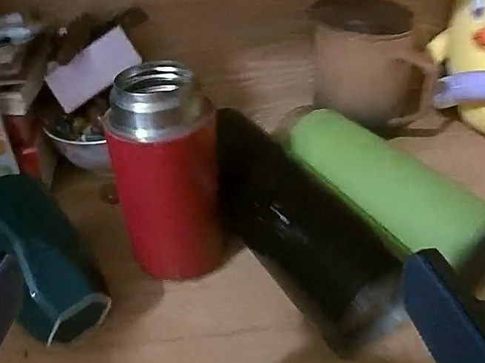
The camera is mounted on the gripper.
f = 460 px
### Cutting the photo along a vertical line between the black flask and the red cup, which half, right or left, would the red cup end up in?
left

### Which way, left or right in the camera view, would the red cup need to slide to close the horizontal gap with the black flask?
right

